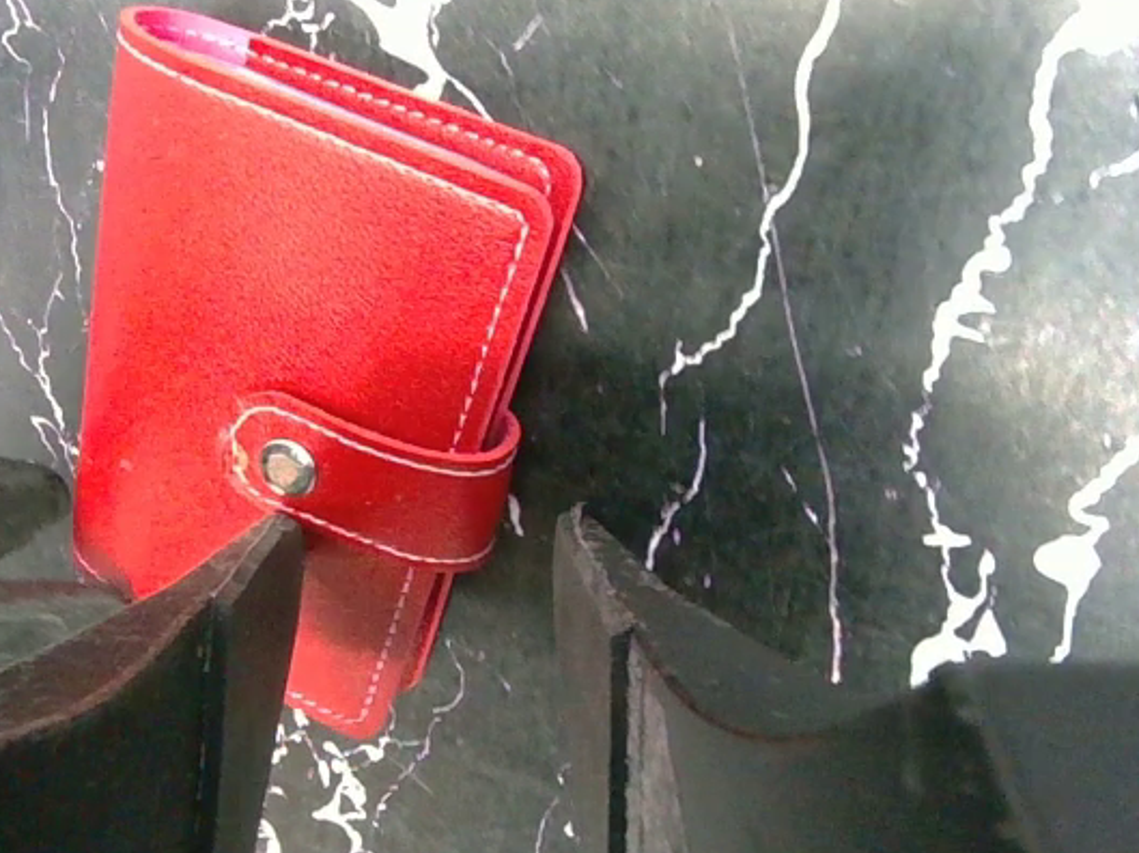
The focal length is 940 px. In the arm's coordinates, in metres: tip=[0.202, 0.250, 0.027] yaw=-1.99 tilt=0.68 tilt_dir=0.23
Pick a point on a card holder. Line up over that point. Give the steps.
Card holder: at (332, 231)
Spot straight below the gripper: (421, 535)
Gap right in the picture ≈ -0.010 m
Gap up in the picture ≈ 0.048 m
Picture right, in the arm's axes = (cos(yaw), sin(yaw)) = (cos(-1.99), sin(-1.99)) = (-0.407, -0.913)
Picture up, in the arm's axes = (-sin(yaw), cos(yaw)) = (0.913, -0.407)
Move = gap right · picture right + gap up · picture up = -0.010 · (-0.407, -0.913) + 0.048 · (0.913, -0.407) = (0.048, -0.010) m
New position = tip + move = (0.202, 0.250) + (0.048, -0.010) = (0.250, 0.240) m
Length of the move = √(0.048² + (-0.010)²) = 0.049 m
Lined up already (within 0.02 m)? 0.049 ≥ 0.02, so no
